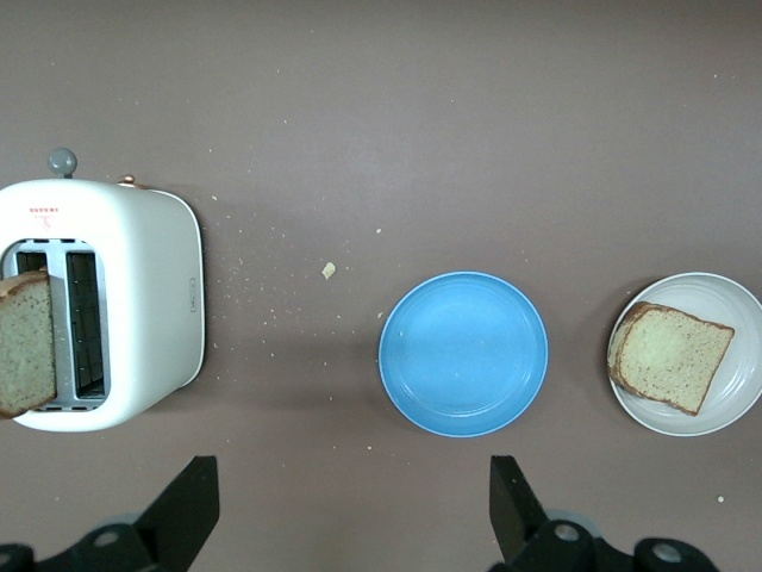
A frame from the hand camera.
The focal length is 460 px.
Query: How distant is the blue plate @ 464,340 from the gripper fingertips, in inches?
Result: 15.9 inches
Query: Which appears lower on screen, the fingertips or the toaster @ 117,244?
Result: the fingertips
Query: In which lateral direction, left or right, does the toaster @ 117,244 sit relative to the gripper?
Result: left
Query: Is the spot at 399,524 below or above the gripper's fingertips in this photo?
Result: below
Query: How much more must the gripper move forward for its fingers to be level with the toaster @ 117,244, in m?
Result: 0.232 meters
